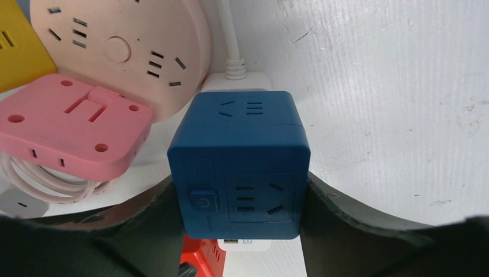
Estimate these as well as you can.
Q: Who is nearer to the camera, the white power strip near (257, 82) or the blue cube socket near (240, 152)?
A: The blue cube socket, by the look of it.
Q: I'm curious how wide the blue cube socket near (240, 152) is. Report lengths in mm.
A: 56 mm or so.
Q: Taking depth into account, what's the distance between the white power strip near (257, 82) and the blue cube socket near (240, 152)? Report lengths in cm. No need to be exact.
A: Somewhere around 8 cm.
